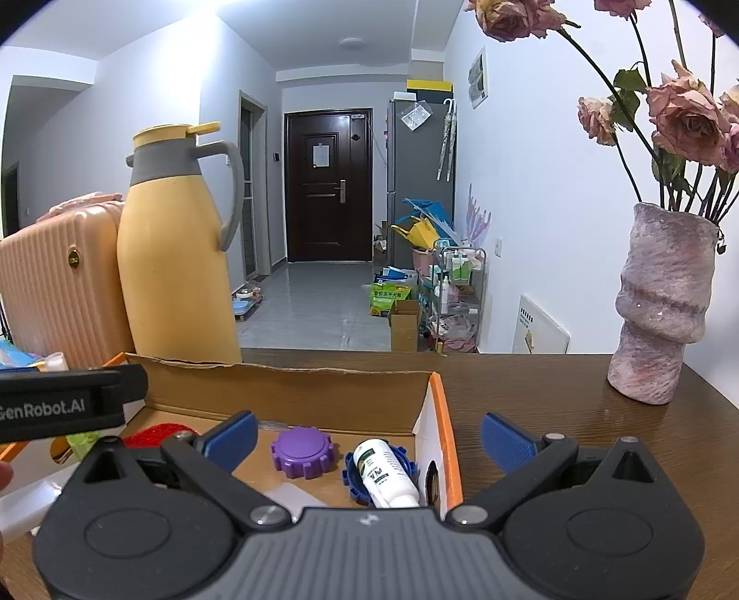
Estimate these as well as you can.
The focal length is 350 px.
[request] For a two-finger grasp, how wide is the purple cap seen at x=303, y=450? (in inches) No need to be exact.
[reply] Approx. 2 inches.
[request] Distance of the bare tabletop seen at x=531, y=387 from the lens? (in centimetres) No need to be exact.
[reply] Approx. 38 centimetres.
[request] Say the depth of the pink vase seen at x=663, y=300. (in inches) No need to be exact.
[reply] Approx. 11 inches.
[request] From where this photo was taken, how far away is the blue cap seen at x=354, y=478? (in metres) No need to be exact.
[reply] Approx. 0.23 metres.
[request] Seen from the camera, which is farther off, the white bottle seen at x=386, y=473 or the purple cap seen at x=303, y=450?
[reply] The purple cap.
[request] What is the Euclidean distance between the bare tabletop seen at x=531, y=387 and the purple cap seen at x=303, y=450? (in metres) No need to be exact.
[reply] Approx. 0.28 metres.
